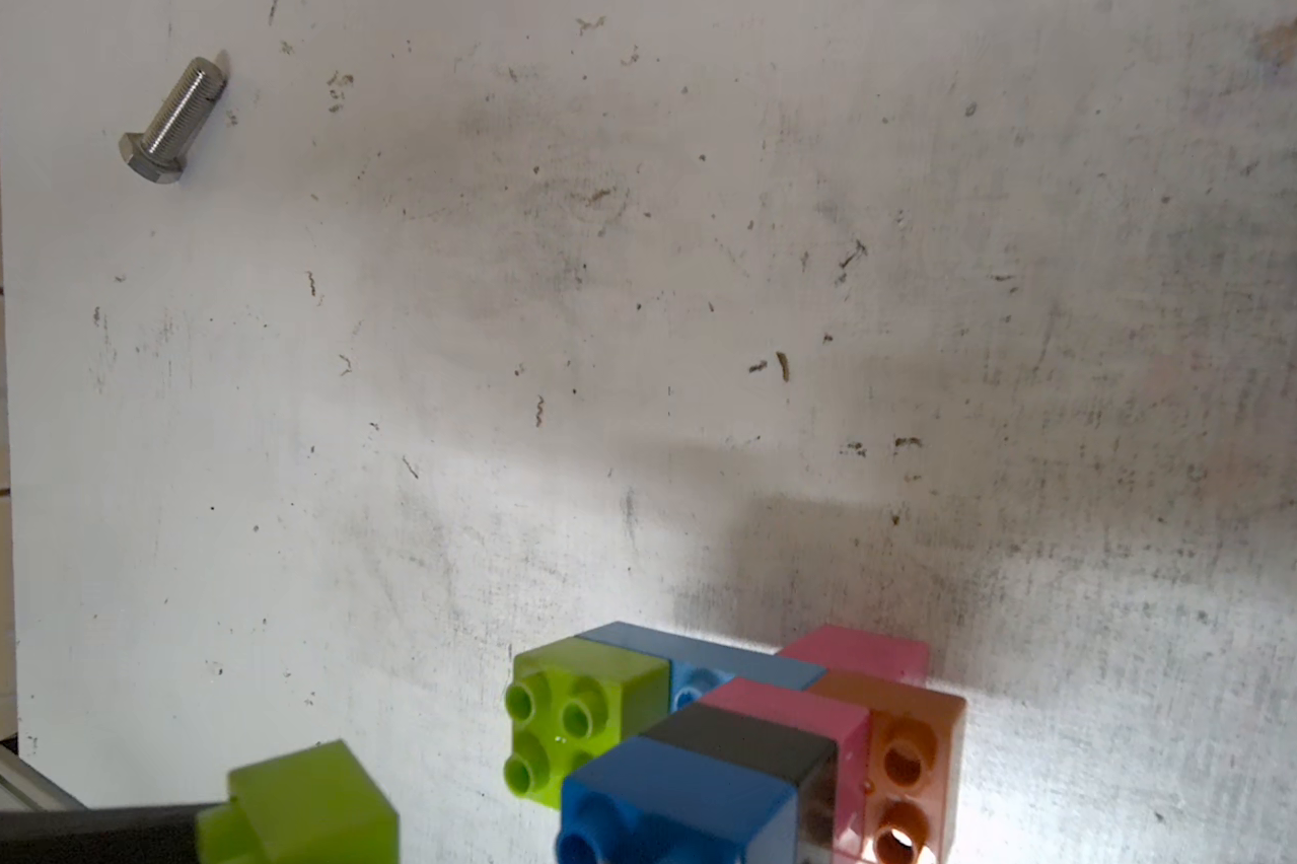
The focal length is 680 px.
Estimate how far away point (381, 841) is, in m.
0.133
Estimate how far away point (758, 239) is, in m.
0.208
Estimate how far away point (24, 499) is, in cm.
45.7
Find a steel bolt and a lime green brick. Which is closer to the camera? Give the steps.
Steel bolt: pixel (156, 153), depth ≈ 34.1 cm
Lime green brick: pixel (589, 690), depth ≈ 16.4 cm
Depths: 16.4 < 34.1
Closer to the camera: lime green brick
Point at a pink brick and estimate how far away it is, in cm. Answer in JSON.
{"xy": [785, 707], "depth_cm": 14.0}
